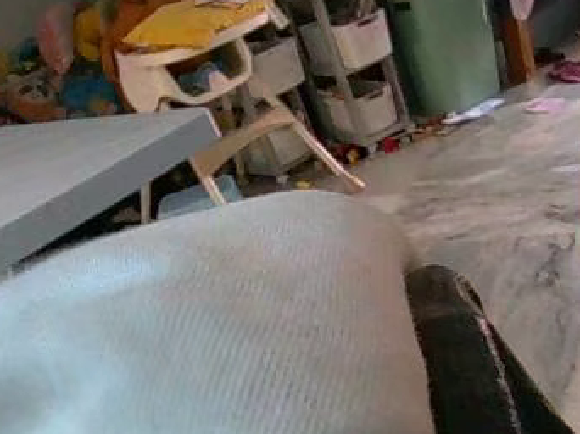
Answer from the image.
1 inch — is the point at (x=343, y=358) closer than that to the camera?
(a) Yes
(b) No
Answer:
(b) No
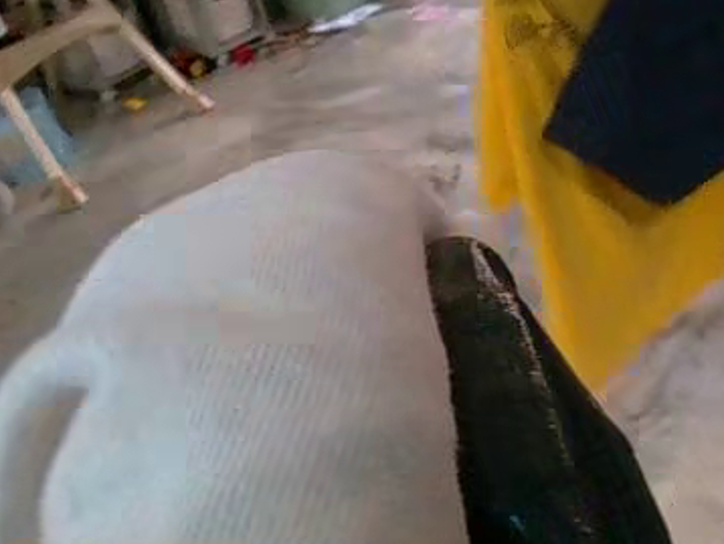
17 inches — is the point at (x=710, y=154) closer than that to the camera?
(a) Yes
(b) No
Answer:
(b) No
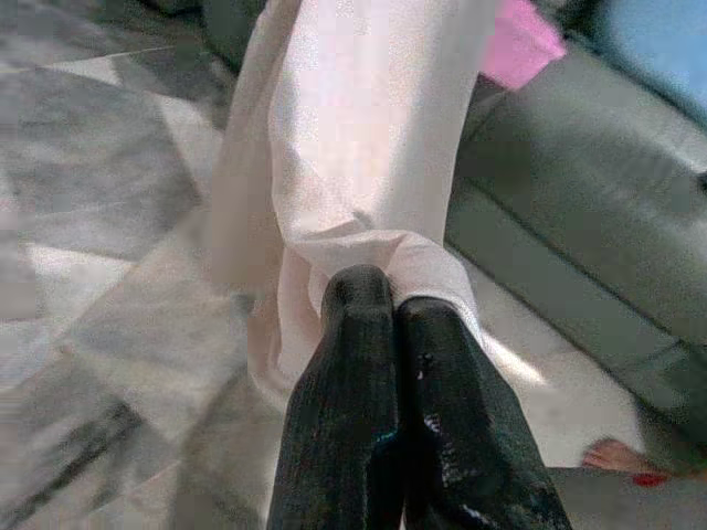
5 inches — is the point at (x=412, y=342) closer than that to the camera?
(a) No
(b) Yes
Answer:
(b) Yes
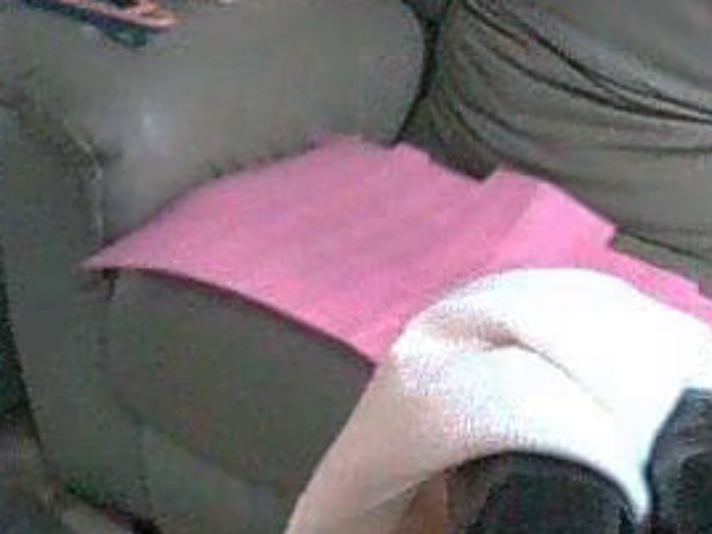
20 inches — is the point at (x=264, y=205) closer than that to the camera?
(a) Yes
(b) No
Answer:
(b) No
